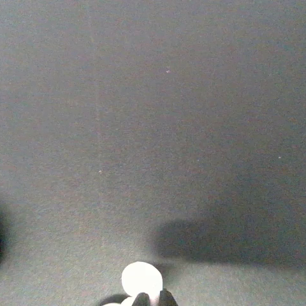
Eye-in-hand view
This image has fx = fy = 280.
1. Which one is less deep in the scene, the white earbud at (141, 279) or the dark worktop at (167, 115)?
white earbud
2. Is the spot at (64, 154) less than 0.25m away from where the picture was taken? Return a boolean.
true
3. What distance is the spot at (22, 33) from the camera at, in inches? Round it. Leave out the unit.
7
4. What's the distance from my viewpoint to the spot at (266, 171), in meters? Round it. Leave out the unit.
0.12
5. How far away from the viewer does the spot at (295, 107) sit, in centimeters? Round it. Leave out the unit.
12
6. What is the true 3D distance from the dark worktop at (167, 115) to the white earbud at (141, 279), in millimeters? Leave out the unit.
78
